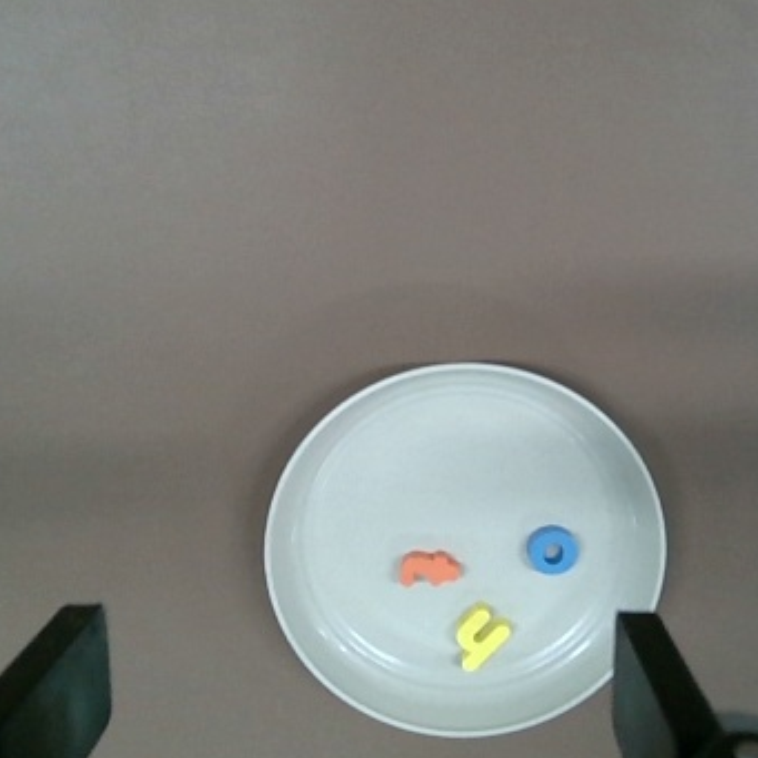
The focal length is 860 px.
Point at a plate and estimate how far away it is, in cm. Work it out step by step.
Pixel: (412, 501)
Edge pixels: (360, 708), (564, 387)
Apparent size = √((564 − 360)² + (708 − 387)²) = 380 px
Actual size ≈ 19.9 cm
Depth = focal length × actual size / apparent size = 860 × 19.9 / 380 = 45.0 cm
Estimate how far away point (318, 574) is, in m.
0.442
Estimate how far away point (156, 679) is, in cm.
46.6
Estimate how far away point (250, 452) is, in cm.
44.2
